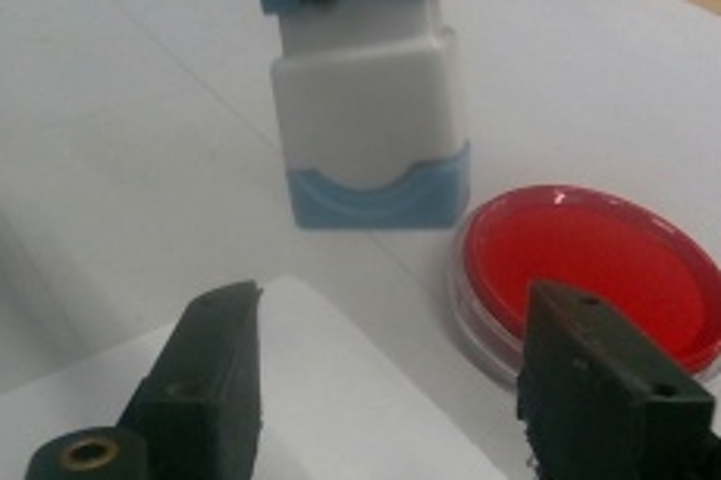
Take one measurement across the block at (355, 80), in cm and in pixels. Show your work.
True span ≈ 2.5 cm
Opposite edges: (273, 89), (460, 70)
Span in the image = √((460 − 273)² + (89 − 70)²) = 188 px
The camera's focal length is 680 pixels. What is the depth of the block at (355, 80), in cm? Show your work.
Depth = focal length × true span / span in the image = 680 × 2.5 / 188 = 9.0 cm
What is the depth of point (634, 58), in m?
0.326
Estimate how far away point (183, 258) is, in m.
0.196
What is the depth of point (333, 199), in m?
0.096
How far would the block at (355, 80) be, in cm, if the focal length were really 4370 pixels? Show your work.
Depth = focal length × true span / span in the image = 4370 × 2.5 / 188 = 58.1 cm
